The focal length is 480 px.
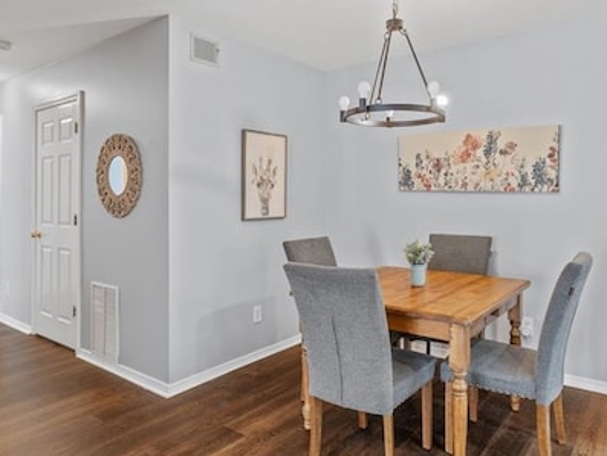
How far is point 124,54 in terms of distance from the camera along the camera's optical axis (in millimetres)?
3537

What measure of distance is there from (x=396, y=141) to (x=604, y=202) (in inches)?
65.1

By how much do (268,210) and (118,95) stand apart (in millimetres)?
1402

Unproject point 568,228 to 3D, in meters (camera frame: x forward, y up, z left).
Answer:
(3.11, 0.00, -1.80)

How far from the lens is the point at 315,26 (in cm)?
329

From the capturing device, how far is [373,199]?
4.16m

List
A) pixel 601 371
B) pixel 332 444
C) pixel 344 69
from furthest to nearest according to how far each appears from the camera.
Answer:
pixel 344 69, pixel 601 371, pixel 332 444

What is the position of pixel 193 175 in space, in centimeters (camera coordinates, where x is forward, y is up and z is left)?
(338, 37, 75)

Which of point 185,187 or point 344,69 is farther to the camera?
point 344,69

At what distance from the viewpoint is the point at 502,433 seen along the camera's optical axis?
2.57m

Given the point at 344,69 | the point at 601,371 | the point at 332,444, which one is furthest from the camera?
the point at 344,69

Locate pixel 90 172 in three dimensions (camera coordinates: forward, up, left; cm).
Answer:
(394, 45, 167)

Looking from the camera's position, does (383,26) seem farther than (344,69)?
No

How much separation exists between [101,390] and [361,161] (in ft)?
8.65

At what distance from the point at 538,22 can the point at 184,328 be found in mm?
3174

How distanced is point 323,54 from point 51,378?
3187 millimetres

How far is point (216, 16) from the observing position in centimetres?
314

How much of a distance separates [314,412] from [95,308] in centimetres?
232

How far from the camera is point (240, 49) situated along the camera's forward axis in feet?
12.0

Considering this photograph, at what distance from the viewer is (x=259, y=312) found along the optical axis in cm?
393

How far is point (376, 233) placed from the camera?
13.6 ft

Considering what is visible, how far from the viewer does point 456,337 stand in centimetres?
214

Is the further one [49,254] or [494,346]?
[49,254]
